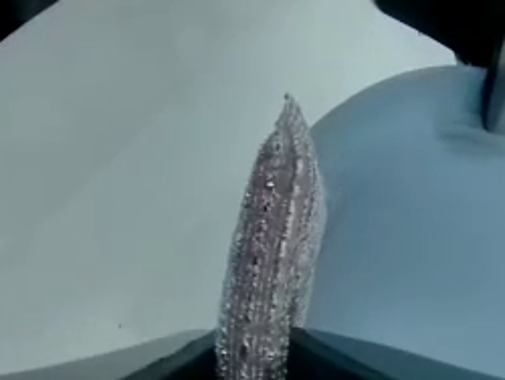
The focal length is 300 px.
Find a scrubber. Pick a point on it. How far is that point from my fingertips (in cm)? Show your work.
Where the fingertips would meet: at (243, 319), depth ≈ 10.7 cm
Scrubber: at (265, 267), depth ≈ 8.8 cm
Forward = object depth − fingertip depth = 8.8 − 10.7 = -1.9 cm
Right of the fingertips ≈ 0.8 cm
Down from the fingertips ≈ -2.6 cm
Distance = √(forward² + right² + down²) = √((-1.9)² + 0.8² + (-2.6)²) = 3.3 cm
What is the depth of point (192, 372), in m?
0.075
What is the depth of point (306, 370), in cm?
7.9
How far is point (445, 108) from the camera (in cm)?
14.8
